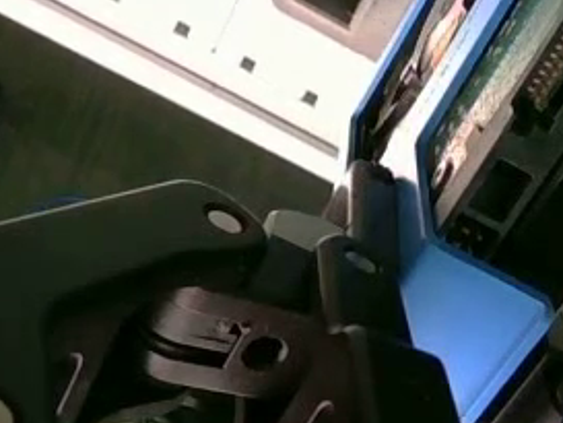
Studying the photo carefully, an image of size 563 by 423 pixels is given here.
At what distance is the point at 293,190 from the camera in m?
1.394

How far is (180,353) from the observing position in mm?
111

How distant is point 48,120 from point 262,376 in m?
1.329

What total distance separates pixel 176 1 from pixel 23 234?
1.294 ft

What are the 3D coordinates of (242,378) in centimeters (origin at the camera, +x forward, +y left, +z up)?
(11.4, 0.5, -2.3)

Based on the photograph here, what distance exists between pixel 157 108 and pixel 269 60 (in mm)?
902

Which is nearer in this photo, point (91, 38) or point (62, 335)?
point (62, 335)

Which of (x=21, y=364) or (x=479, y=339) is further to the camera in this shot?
(x=479, y=339)

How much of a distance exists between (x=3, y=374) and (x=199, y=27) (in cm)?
41.8

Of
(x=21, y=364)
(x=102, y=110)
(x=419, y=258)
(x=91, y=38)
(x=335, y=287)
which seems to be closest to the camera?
(x=21, y=364)

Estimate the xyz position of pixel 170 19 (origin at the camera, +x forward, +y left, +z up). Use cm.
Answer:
(47.7, 6.0, 10.4)

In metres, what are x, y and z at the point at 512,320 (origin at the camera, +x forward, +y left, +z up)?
(0.132, -0.039, -0.018)

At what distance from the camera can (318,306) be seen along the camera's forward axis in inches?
4.31

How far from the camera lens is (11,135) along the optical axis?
4.585 ft

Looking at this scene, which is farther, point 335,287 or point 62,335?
point 335,287

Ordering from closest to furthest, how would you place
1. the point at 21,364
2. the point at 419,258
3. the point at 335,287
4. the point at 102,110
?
the point at 21,364, the point at 335,287, the point at 419,258, the point at 102,110

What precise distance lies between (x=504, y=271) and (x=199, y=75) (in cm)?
37.9

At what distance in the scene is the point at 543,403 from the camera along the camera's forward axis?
12.6cm

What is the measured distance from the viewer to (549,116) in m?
0.125

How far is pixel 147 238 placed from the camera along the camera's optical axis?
0.103 meters

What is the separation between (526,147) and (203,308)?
2.26 inches

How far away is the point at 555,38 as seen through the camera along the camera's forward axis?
0.412ft

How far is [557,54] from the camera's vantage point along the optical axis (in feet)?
0.408
